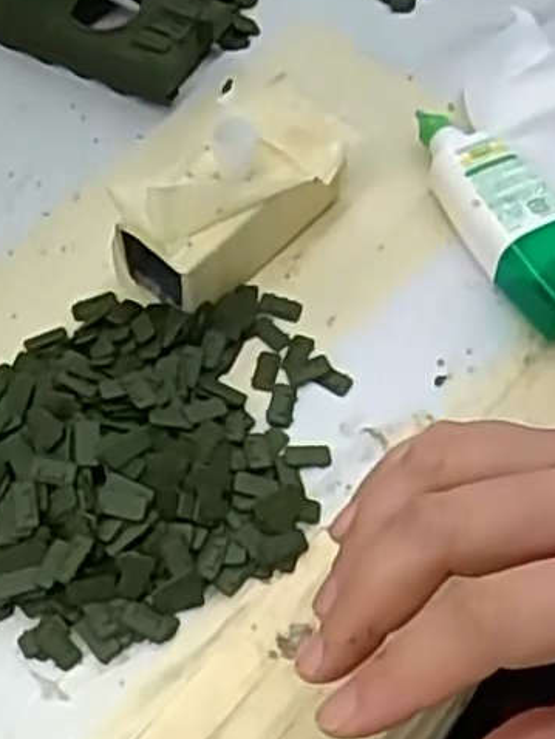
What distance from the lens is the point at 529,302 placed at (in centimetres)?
31.4

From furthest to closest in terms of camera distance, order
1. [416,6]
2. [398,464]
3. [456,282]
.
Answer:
[416,6] → [456,282] → [398,464]

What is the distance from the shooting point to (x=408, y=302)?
0.329 meters

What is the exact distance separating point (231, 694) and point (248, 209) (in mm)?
143

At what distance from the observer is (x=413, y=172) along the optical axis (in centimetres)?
35.9

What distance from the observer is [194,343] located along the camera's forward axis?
1.010 ft

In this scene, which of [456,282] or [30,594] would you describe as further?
[456,282]

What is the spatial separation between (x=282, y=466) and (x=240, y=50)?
182 mm

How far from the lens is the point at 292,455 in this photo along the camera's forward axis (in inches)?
11.55

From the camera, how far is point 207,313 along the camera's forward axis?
1.018ft

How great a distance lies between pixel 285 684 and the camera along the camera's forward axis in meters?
0.258

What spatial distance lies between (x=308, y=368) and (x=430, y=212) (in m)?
0.079

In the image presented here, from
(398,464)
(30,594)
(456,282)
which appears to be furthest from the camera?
(456,282)

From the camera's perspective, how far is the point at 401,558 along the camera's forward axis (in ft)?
0.688

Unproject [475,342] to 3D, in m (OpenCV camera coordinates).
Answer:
(0.064, -0.008, 0.319)

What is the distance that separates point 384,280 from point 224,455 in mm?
90

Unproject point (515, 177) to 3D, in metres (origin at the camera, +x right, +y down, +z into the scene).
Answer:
(0.077, -0.062, 0.324)

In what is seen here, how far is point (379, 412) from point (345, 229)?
74mm

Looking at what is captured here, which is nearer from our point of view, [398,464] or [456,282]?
[398,464]

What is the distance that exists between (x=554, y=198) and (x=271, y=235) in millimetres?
92

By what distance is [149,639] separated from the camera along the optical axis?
262 millimetres

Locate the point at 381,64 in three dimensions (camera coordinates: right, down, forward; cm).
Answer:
(4.0, -11.8, 38.8)
